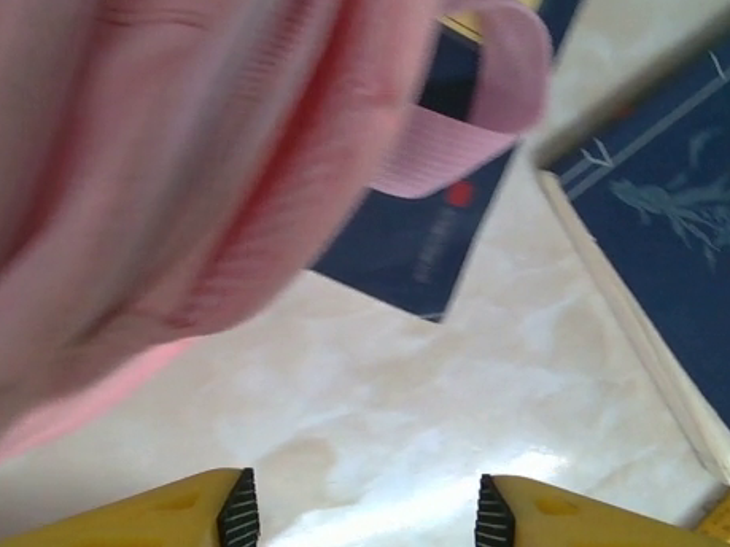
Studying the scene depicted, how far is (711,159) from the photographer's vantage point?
20.1cm

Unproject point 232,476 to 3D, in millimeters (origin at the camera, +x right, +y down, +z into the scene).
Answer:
(-18, 28, 87)

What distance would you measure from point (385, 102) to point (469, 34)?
0.076m

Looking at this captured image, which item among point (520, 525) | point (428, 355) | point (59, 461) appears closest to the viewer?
point (520, 525)

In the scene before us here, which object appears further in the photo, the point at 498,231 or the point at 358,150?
the point at 498,231

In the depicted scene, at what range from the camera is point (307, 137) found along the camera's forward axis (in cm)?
11.7

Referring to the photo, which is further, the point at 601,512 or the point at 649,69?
the point at 649,69

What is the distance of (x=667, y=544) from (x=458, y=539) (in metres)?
0.145

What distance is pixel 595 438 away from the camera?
0.213 m

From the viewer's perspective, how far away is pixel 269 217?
11.7 cm

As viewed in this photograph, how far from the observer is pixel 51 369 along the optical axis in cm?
11.5

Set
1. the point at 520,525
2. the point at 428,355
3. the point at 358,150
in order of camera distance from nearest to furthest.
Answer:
the point at 520,525 < the point at 358,150 < the point at 428,355

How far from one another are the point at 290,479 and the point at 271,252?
0.096 m

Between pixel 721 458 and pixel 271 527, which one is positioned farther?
pixel 721 458

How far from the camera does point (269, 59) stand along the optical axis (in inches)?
4.54

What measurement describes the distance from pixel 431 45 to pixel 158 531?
0.147 m

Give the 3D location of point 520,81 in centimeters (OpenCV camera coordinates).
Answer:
(4.1, -5.1, 16.6)

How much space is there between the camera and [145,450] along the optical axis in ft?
0.573

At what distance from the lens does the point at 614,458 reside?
0.215 metres

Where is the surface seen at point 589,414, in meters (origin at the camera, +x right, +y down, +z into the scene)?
(0.076, 0.048, 0.211)

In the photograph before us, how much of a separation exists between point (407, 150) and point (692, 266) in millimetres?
102

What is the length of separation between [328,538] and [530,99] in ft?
0.462

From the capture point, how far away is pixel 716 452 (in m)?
0.213
